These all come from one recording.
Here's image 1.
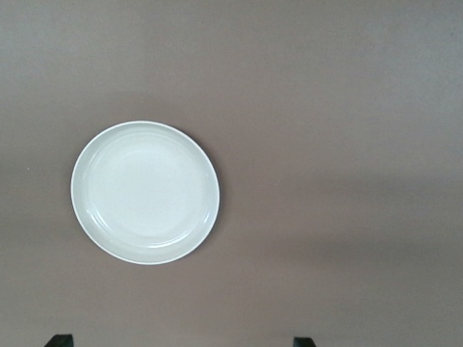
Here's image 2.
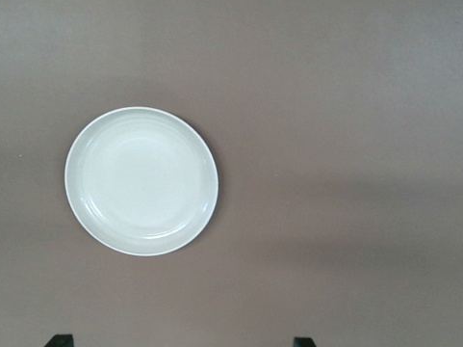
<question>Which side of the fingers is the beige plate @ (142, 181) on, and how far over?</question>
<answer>Maybe 78 millimeters to the left.</answer>
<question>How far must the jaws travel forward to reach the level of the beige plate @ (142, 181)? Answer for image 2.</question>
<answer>I'd say 351 millimeters.</answer>
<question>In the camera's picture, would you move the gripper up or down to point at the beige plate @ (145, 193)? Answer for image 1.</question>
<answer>Up, toward the beige plate @ (145, 193).</answer>
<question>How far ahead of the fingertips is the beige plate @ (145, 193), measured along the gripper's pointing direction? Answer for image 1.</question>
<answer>About 365 millimeters.</answer>
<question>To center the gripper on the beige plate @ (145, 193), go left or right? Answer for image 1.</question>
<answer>Looks like left.</answer>
